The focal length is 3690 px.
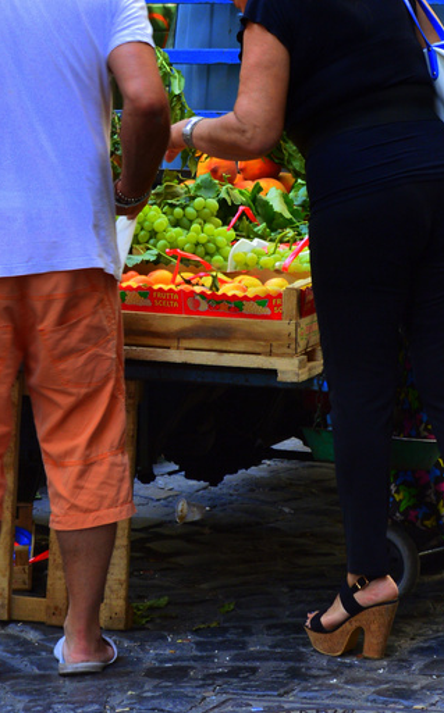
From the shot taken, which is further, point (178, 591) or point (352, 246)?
point (178, 591)

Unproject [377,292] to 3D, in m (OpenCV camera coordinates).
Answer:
(0.36, -0.15, 8.58)

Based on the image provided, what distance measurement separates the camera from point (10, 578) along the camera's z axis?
9.61m

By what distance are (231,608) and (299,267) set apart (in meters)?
0.94

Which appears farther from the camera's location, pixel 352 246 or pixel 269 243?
pixel 269 243

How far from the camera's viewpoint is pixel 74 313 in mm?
8564

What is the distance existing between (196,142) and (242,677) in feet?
4.12

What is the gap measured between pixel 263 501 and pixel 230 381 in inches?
131

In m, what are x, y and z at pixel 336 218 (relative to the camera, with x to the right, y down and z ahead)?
(0.26, -0.32, 8.54)

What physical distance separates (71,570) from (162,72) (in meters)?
2.04

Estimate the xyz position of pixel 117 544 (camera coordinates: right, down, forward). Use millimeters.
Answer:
(-262, 471, 9278)

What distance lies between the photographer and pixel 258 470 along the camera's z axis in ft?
43.8

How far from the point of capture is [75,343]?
8590mm

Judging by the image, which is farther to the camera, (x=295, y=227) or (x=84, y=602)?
(x=295, y=227)

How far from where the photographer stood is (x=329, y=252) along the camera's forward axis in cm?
860

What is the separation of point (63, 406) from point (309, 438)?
1504 mm

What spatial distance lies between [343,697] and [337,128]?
1324 millimetres

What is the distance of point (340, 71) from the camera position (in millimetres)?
8467

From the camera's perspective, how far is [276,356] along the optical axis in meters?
8.98

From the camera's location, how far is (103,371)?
8.68 m

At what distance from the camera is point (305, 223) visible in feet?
34.5
